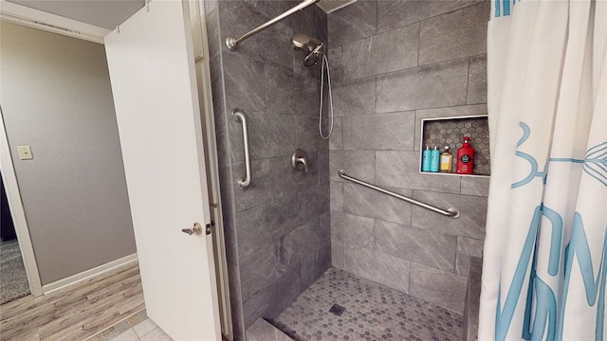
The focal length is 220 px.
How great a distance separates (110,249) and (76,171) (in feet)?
2.85

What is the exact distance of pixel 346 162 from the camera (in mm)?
1869

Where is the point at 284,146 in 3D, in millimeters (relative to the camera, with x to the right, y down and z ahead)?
(-132, -164, 1466)

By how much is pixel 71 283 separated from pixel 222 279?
1.91m

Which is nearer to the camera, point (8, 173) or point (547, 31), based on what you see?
point (547, 31)

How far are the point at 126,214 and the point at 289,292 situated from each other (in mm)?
2062

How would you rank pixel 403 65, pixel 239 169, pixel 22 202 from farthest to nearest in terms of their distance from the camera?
pixel 22 202, pixel 403 65, pixel 239 169

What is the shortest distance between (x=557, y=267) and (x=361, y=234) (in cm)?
137

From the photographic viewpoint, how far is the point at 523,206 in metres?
0.54

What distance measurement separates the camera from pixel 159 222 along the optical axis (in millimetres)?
1280

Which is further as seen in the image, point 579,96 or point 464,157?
point 464,157

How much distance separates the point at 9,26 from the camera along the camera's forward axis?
5.61 feet

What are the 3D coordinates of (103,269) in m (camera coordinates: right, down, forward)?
(-2.08, 1.03, 2.25)

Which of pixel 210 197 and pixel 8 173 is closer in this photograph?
pixel 210 197

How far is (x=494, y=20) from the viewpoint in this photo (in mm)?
616

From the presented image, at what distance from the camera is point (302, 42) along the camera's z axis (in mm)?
1230

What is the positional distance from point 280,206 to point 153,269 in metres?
0.95

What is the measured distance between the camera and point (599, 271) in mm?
478

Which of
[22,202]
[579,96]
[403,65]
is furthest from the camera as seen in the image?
[22,202]

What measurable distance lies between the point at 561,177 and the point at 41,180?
325 cm

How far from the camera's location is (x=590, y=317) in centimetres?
49

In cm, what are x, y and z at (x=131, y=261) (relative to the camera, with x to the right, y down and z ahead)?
(-194, 103, 243)

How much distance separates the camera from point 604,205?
0.46m
